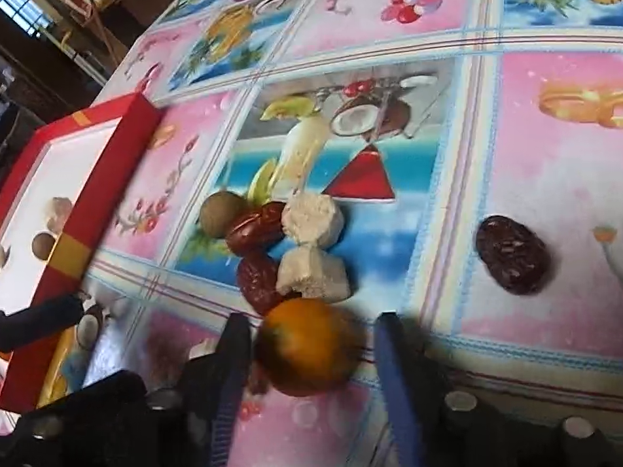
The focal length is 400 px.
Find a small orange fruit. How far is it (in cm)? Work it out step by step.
Location: (309, 347)
Opposite edges: (279, 304), (334, 387)
Size in the image = √((334 - 279)² + (387 - 304)²) = 100 px
Real size ≈ 3.0 cm
Distance from the camera = focal length · real size / size in the image = 400 · 3.0 / 100 = 12.0 cm
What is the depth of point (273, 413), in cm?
12.9
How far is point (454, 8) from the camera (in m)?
0.187
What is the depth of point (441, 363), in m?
0.110
